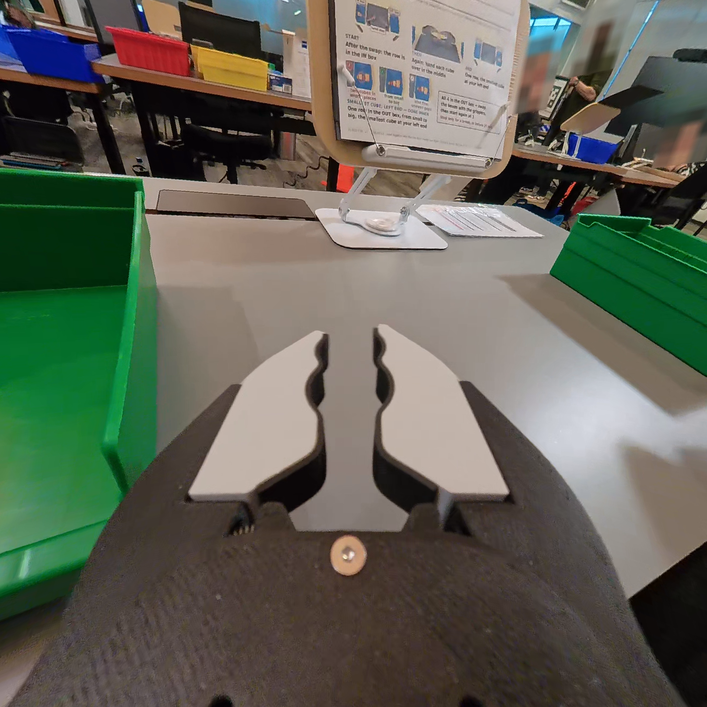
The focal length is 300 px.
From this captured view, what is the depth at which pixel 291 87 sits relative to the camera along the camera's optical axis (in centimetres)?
153.3

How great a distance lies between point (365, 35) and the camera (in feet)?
1.103

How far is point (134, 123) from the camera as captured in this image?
3670mm

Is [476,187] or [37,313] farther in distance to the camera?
[476,187]

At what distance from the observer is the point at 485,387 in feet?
0.977

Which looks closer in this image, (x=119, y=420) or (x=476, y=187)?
(x=119, y=420)

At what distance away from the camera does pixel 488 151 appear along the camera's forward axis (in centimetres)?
45.4

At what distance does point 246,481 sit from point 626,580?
0.857ft

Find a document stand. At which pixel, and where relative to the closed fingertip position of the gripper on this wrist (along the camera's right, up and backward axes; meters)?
(386, 225), offset (0.062, 0.228, -0.408)

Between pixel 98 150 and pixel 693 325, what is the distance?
4102mm

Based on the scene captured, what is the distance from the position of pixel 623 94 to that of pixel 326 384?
290.9cm

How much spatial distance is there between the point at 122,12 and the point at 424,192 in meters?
2.380

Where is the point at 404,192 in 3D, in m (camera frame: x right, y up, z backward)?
(0.609, 1.929, -3.544)

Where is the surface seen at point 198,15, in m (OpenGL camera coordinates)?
(-0.890, 1.937, -1.701)

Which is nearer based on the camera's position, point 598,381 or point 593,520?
point 593,520

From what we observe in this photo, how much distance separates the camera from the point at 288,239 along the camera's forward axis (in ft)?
1.523

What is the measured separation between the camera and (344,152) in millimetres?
372

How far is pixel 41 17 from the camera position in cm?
350.3
